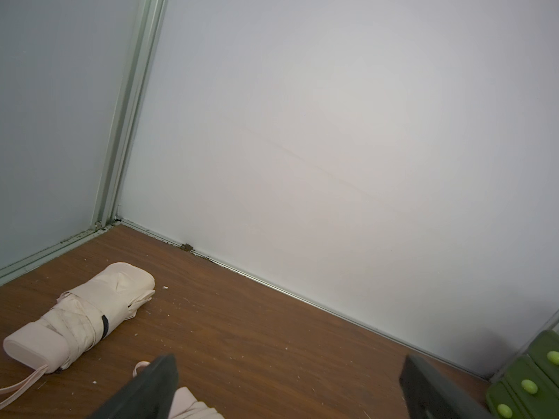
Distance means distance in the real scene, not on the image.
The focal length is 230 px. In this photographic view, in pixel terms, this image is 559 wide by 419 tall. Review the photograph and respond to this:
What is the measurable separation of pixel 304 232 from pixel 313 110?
0.256 metres

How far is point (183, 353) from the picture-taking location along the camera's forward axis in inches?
12.46

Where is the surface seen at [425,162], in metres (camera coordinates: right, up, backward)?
(0.327, 0.095, -0.531)

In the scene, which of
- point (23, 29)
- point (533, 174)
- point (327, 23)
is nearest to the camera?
point (23, 29)

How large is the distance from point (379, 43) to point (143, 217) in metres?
0.612

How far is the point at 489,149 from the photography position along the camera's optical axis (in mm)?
525

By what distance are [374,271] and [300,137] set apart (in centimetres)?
36.8

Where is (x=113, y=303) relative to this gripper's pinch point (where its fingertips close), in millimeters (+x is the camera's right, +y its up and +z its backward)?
(-211, -54, -202)

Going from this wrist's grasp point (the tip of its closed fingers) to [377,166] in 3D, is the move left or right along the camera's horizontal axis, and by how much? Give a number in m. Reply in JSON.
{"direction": "right", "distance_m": 0.219}

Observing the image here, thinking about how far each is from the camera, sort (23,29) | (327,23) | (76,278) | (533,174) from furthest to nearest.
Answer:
(533,174)
(327,23)
(76,278)
(23,29)

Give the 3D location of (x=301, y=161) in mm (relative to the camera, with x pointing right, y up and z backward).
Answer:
(49, 97, -530)

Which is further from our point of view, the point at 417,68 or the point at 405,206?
the point at 405,206

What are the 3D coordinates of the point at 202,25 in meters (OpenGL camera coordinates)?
(-0.146, 0.323, -0.473)

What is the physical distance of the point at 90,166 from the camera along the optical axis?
449 mm

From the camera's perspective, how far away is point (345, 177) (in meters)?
0.539

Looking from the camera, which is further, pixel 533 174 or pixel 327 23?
pixel 533 174

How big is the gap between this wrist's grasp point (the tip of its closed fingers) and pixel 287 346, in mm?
378

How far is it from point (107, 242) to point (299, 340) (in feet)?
1.343

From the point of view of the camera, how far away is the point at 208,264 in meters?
0.528

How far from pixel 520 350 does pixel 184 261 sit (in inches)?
38.06

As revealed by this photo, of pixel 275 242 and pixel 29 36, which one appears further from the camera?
pixel 275 242

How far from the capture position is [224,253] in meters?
0.586

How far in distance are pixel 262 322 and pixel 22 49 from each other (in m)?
0.481

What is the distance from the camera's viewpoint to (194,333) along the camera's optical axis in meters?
0.355

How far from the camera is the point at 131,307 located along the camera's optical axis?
1.027 ft

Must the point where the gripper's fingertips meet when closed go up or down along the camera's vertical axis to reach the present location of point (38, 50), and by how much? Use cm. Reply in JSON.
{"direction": "up", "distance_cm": 23.3}

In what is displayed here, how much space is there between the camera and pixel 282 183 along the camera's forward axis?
543 mm
